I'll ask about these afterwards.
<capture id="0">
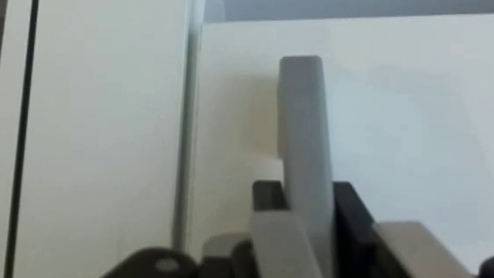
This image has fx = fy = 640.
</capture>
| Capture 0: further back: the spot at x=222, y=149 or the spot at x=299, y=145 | the spot at x=222, y=149 |
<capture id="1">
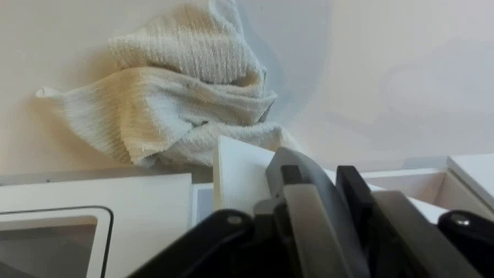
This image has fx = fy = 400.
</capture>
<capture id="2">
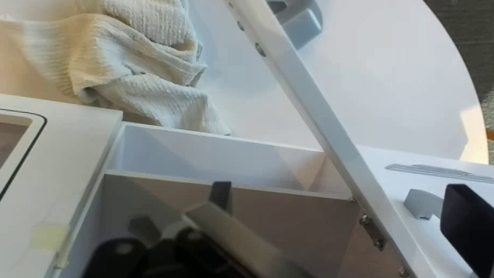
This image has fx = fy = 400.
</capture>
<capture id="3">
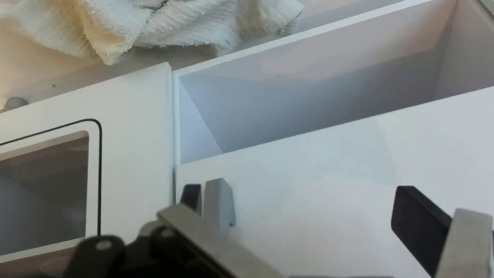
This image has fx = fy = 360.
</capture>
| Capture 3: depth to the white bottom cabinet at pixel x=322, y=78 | 13.7 inches |
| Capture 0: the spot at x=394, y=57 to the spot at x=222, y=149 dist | 2.5 inches |
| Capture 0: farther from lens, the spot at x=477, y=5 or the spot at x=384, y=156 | the spot at x=477, y=5 |
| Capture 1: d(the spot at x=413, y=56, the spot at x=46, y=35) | 13.7 inches |
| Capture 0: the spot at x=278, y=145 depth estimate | 7.5 inches |
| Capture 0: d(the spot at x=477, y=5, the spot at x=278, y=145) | 8.5 inches |
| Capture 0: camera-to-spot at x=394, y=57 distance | 8.3 inches |
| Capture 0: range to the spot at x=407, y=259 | 5.2 inches |
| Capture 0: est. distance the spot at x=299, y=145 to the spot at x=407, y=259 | 1.8 inches |
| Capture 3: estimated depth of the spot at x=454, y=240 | 4.2 inches |
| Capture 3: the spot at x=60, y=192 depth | 14.1 inches |
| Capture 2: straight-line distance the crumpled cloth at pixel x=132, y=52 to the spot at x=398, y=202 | 12.4 inches |
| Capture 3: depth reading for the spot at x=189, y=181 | 9.6 inches |
